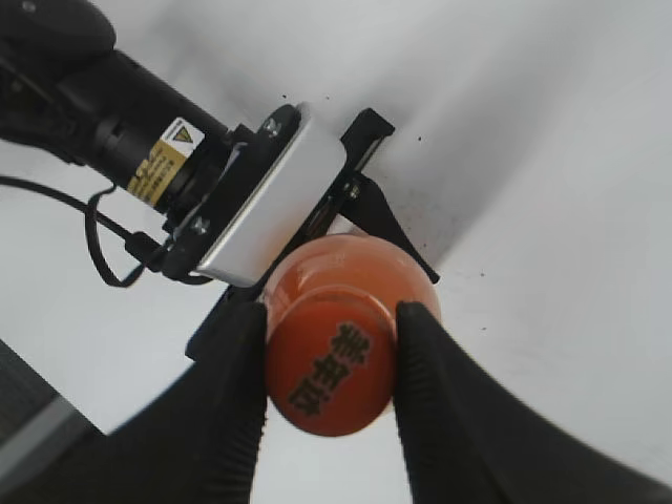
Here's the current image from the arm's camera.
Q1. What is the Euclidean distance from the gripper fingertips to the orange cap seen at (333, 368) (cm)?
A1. Looks like 1.7 centimeters.

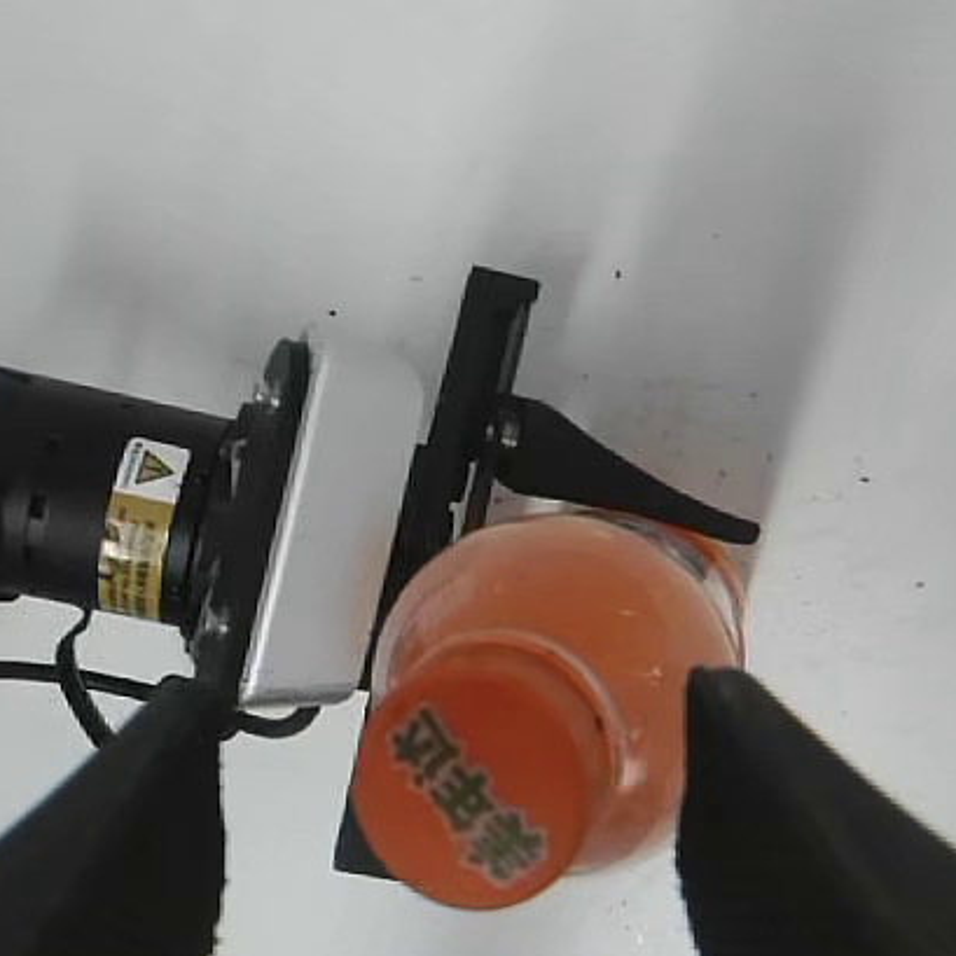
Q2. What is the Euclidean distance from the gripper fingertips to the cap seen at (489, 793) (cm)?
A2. Looks like 1.1 centimeters.

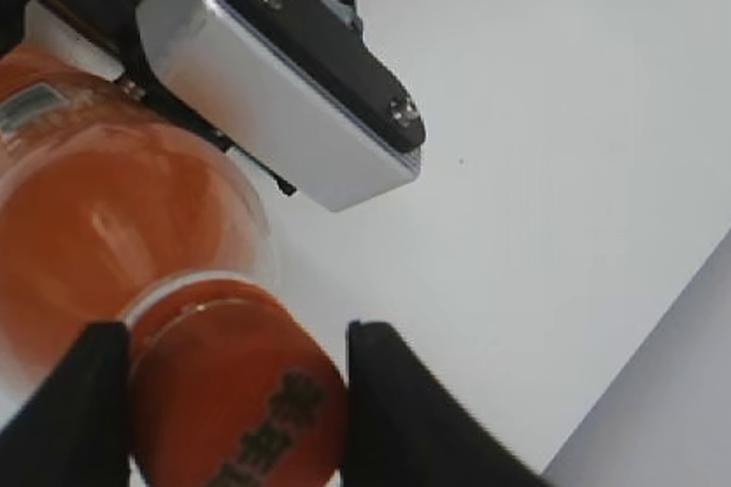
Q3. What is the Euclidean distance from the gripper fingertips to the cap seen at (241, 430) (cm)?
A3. Looks like 1.5 centimeters.

